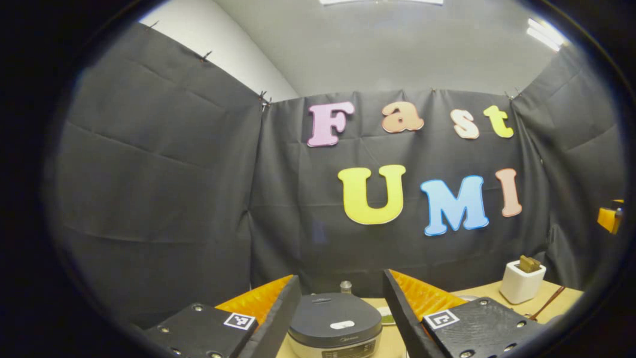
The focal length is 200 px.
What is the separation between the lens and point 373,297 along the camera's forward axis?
76.0 cm

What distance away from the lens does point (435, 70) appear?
197.1cm

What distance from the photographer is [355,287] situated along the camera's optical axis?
0.807 m

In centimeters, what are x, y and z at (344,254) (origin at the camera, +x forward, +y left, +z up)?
(87.8, -12.2, -42.5)

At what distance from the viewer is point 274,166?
1120 millimetres

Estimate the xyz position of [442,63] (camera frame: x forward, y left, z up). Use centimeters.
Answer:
(179.0, -168.0, 188.1)

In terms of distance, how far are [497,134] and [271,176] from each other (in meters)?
1.525

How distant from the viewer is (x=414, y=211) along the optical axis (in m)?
0.851

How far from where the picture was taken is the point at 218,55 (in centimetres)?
133.0

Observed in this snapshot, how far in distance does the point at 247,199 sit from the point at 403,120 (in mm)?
1086

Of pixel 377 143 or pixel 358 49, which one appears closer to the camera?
pixel 377 143

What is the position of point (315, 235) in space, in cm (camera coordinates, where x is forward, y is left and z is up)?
(94.3, 1.8, -32.9)

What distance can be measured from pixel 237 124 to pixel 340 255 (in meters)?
1.048

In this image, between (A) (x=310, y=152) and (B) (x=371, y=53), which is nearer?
(A) (x=310, y=152)

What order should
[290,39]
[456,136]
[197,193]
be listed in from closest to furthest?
1. [197,193]
2. [456,136]
3. [290,39]

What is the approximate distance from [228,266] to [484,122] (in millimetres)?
1871

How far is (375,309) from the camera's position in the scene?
1.179ft

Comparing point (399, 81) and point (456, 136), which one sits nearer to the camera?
point (456, 136)

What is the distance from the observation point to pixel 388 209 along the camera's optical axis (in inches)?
34.94

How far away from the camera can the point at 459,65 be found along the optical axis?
168.2cm

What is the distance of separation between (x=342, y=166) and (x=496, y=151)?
39.81 inches

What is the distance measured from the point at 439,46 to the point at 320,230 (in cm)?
278.5

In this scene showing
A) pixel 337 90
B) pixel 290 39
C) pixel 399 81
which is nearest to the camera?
pixel 290 39
